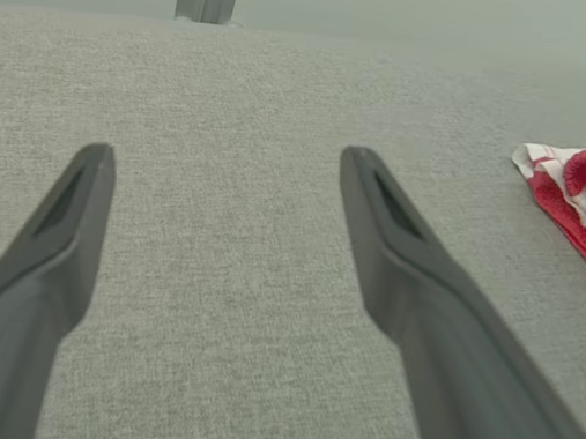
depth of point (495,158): 34.3 centimetres
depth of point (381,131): 33.1 centimetres
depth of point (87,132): 25.4 centimetres
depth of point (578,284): 28.3 centimetres
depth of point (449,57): 47.6 centimetres
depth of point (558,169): 32.8 centimetres
